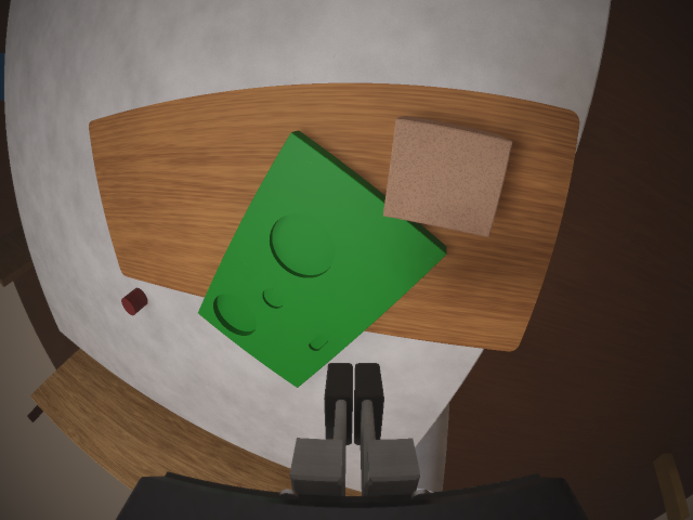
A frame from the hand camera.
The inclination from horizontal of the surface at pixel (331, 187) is 0°.
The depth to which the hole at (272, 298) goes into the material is 0.3 centimetres.
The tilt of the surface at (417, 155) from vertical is 90°.
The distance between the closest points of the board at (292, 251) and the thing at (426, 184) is 0.5 centimetres.
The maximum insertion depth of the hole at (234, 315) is 0.7 centimetres.
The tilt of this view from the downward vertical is 32°.
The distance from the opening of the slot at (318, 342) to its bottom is 0.3 centimetres.
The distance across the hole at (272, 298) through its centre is 2.1 centimetres.
